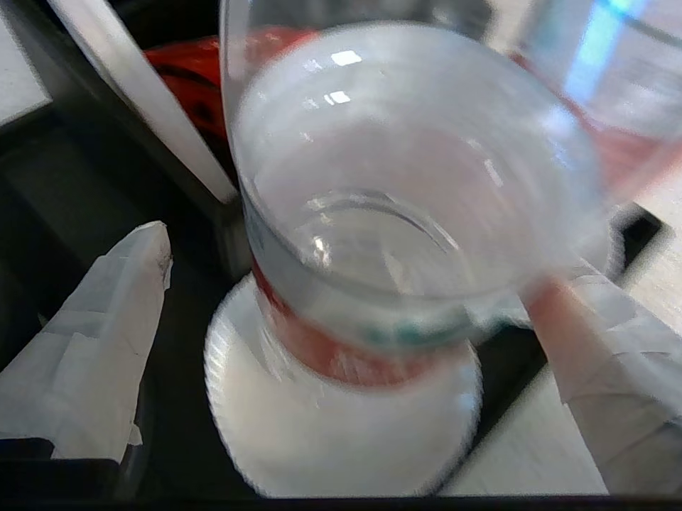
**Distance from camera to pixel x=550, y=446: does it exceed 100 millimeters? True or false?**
True

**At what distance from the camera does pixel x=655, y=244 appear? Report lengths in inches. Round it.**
About 9 inches

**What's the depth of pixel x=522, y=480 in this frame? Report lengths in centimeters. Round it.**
About 18 centimeters

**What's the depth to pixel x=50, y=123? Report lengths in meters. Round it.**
About 0.22 meters

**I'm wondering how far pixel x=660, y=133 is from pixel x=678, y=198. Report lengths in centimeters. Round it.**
About 4 centimeters

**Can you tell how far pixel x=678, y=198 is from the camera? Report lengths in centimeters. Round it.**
About 25 centimeters

